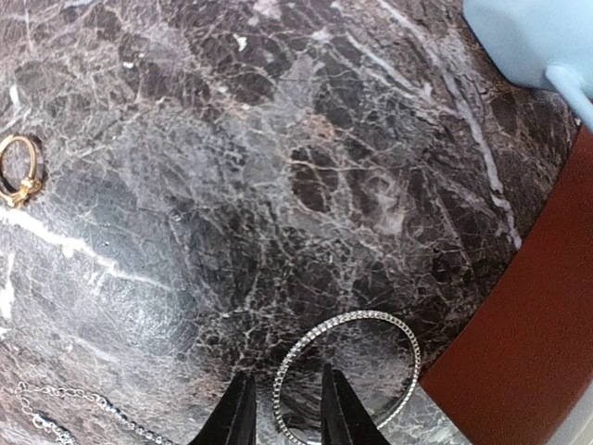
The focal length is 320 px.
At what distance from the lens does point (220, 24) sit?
0.08 meters

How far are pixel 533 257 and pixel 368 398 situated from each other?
0.276 feet

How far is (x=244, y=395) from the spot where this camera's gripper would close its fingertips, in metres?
0.02

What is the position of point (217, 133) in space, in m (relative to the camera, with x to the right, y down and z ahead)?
(-0.020, -0.026, 0.087)

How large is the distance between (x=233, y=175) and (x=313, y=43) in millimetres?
48

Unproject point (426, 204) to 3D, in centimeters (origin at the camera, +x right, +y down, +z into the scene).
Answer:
(4.6, -0.6, 9.9)

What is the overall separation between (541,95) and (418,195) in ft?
0.28

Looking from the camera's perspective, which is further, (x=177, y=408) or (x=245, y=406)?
(x=177, y=408)

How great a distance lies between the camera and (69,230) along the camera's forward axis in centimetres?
8.4

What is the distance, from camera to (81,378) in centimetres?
9.0

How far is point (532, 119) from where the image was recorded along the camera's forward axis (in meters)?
0.10

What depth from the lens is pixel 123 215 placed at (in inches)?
3.40

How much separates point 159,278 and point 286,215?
43 mm

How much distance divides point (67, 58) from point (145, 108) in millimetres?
37

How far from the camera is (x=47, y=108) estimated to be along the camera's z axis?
7.8 centimetres

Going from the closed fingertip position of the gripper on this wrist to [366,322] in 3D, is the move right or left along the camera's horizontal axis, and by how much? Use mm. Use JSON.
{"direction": "right", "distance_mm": 26}

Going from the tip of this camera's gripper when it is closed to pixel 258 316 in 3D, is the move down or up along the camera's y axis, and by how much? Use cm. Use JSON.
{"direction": "up", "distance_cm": 2.3}

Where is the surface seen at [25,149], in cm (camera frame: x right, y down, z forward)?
(-8.7, -2.4, 7.8)

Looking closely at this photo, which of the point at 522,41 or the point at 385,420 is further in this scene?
the point at 385,420

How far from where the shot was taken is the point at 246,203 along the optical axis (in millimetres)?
91

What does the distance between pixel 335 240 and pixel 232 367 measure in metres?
0.05

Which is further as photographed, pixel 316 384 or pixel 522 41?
pixel 316 384

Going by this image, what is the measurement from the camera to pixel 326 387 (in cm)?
8.8

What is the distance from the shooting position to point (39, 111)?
0.08 m

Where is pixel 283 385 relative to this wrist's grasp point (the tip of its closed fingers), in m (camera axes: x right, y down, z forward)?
(-0.002, 0.004, 0.006)
